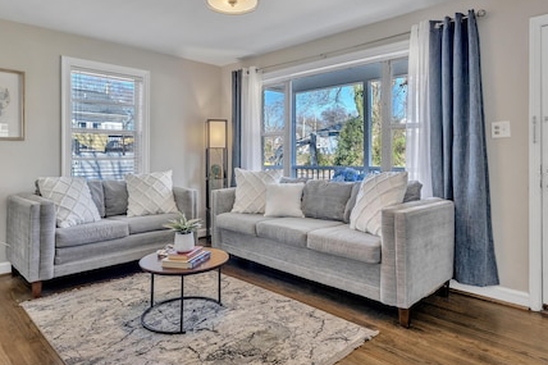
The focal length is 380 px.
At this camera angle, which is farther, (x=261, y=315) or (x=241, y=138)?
(x=241, y=138)

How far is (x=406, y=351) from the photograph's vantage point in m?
2.24

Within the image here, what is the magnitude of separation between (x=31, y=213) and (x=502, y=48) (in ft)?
12.6

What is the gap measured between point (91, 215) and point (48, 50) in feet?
5.70

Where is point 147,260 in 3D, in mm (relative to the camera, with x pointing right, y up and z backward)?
(-863, -527, -2605)

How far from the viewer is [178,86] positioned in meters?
4.80

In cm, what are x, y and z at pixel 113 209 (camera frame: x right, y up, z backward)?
(-166, -27, -391)

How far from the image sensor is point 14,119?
3.53 metres

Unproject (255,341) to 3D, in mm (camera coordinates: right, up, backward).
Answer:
(-113, -937, -2308)

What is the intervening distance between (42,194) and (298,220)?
7.63 feet

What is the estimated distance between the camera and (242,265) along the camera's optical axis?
12.8 ft

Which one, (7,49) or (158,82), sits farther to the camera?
(158,82)

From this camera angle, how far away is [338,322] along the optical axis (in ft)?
8.50

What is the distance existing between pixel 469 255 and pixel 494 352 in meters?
0.93

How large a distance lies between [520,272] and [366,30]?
2.47m

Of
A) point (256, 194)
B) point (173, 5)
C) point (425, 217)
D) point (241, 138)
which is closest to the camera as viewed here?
point (425, 217)

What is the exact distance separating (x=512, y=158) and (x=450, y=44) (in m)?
1.02

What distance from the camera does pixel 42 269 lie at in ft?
9.80

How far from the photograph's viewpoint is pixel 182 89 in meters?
4.84

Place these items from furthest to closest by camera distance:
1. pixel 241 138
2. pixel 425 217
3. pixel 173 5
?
pixel 241 138
pixel 173 5
pixel 425 217

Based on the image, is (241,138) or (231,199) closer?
(231,199)

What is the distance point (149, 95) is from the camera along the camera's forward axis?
4489 millimetres

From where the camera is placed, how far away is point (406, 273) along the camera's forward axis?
2501 millimetres
